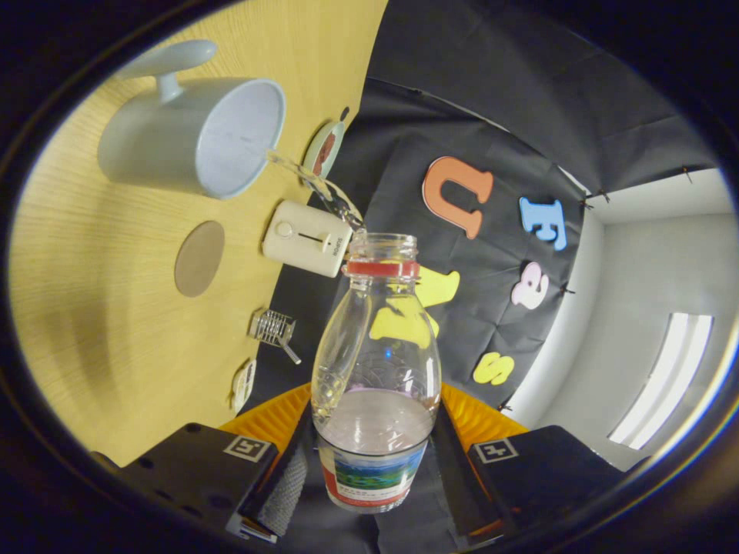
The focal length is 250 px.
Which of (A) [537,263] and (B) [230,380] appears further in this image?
(A) [537,263]

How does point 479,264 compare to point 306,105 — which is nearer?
point 306,105

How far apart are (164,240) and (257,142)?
13.4 cm

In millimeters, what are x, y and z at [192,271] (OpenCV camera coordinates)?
(-188, -9, 222)

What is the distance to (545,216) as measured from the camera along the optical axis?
1027 millimetres

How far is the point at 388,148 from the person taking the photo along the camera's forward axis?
792 millimetres

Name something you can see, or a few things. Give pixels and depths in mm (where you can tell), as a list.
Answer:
- little wire rack [273, 327]
- bench [106, 323]
- thin clear stream [314, 185]
- red ring [380, 268]
- coaster [199, 257]: 229 mm
- cup [194, 138]: 55 mm

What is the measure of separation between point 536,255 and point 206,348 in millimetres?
1322

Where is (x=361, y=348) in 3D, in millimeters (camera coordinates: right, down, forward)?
(-3, 31, 91)

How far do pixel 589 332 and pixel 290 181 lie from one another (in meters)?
1.981

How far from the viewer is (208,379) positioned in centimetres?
32.0

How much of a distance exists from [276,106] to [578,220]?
1.636 m

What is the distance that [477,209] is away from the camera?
923 mm

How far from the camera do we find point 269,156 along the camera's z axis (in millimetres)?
123

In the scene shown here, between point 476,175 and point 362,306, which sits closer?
point 362,306

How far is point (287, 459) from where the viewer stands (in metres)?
0.059

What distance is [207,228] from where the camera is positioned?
22.4 cm

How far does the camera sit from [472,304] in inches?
39.15
